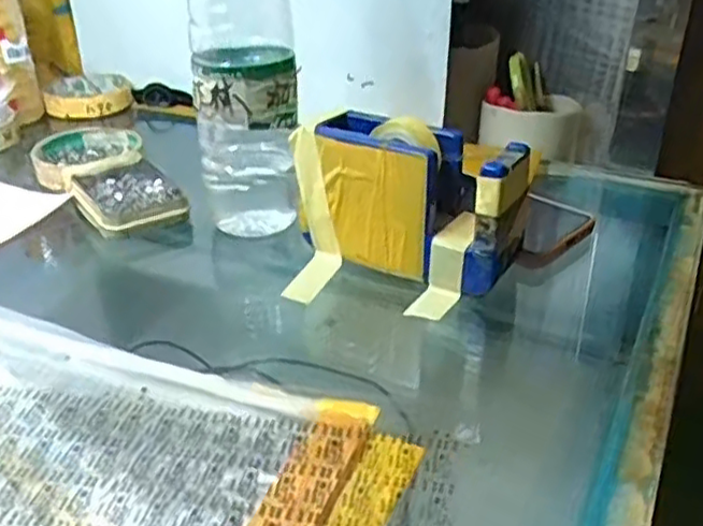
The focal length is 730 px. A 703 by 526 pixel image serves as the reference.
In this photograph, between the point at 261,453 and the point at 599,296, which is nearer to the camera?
the point at 261,453

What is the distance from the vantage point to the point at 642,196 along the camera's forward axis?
0.56 metres

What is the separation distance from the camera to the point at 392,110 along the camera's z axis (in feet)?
2.08

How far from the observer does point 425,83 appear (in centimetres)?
62.1

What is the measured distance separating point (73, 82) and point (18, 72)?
10.5 cm

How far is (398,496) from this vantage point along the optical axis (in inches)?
11.10

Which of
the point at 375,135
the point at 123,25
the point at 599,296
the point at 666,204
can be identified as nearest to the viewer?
the point at 375,135

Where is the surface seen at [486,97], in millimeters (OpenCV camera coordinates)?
(119, -146, 641)

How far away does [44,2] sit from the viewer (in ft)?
2.50

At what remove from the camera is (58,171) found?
0.56 m

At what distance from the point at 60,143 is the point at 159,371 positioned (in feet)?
1.16

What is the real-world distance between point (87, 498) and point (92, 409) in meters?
0.05

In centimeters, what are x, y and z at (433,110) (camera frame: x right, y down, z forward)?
(7.0, -13.1, 62.5)

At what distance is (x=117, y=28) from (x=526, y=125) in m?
0.43

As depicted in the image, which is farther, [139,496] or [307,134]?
[307,134]

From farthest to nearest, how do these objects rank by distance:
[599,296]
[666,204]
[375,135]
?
[599,296] > [666,204] > [375,135]

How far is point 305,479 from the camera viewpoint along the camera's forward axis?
290 mm

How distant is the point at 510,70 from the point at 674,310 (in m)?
0.29

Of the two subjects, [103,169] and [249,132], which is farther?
[103,169]

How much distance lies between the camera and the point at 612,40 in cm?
62.9

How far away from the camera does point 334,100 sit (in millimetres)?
681

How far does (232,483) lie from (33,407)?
0.345 feet

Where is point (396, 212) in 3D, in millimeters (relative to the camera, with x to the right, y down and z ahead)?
(26, -29, 418)
